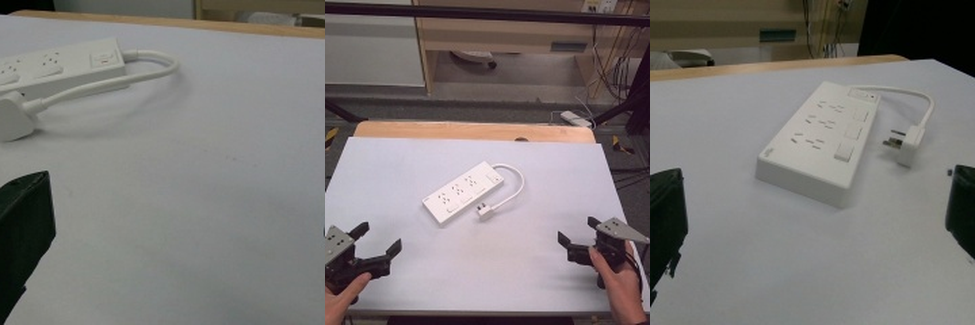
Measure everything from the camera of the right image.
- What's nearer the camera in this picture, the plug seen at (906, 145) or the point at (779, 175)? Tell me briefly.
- The point at (779, 175).
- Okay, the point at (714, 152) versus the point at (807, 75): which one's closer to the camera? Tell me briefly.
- Closer: the point at (714, 152)
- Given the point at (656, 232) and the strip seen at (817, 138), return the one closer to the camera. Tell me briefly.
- The point at (656, 232) is closer to the camera.
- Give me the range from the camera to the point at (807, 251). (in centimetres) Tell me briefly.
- I'd say 21.9 centimeters.
